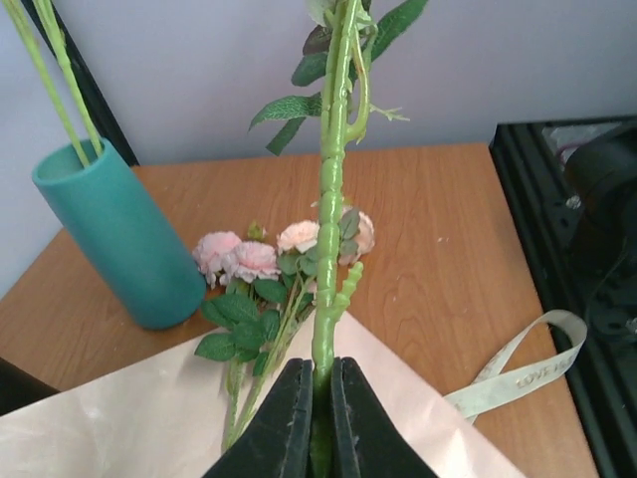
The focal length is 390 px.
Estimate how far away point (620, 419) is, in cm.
31.9
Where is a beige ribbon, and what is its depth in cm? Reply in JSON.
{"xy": [494, 388], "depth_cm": 34.8}
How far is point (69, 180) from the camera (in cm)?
32.2
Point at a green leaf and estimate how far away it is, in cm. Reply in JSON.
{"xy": [217, 348], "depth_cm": 36.2}
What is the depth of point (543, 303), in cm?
41.3
